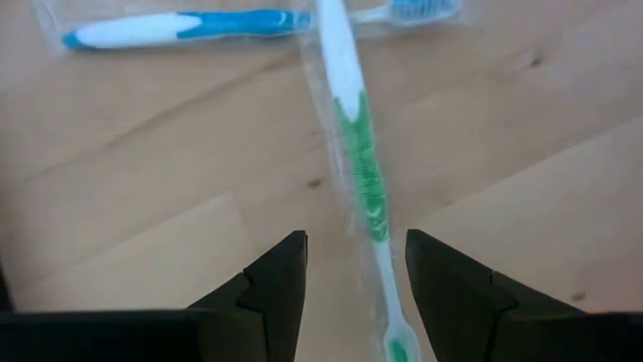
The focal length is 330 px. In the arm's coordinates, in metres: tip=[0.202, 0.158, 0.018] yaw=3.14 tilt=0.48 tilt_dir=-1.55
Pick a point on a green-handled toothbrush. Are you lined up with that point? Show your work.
Green-handled toothbrush: at (363, 172)
Going straight down, the gripper lands at: (349, 238)
Gap right in the picture ≈ 0.005 m
Gap up in the picture ≈ 0.026 m
Picture right, in the arm's axes = (cos(yaw), sin(yaw)) = (cos(3.14), sin(3.14)) = (-1.000, 0.002)
Picture up, in the arm's axes = (-sin(yaw), cos(yaw)) = (-0.002, -1.000)
Move = gap right · picture right + gap up · picture up = 0.005 · (-1.000, 0.002) + 0.026 · (-0.002, -1.000) = (-0.005, -0.026) m
Target = tip + move = (0.202, 0.158) + (-0.005, -0.026) = (0.197, 0.132) m
Length of the move = √((-0.005)² + (-0.026)²) = 0.026 m
Lined up (within 0.02 m)? 0.026 ≥ 0.02, so no
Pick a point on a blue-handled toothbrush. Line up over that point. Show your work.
Blue-handled toothbrush: at (191, 28)
Going straight down, the gripper lands at: (349, 238)
Gap right in the picture ≈ -0.068 m
Gap up in the picture ≈ 0.091 m
Picture right, in the arm's axes = (cos(yaw), sin(yaw)) = (cos(3.14), sin(3.14)) = (-1.000, 0.002)
Picture up, in the arm's axes = (-sin(yaw), cos(yaw)) = (-0.002, -1.000)
Move = gap right · picture right + gap up · picture up = -0.068 · (-1.000, 0.002) + 0.091 · (-0.002, -1.000) = (0.068, -0.091) m
Target = tip + move = (0.202, 0.158) + (0.068, -0.091) = (0.270, 0.067) m
Length of the move = √(0.068² + (-0.091)²) = 0.114 m
Already lined up (within 0.02 m)? 0.114 ≥ 0.02, so no
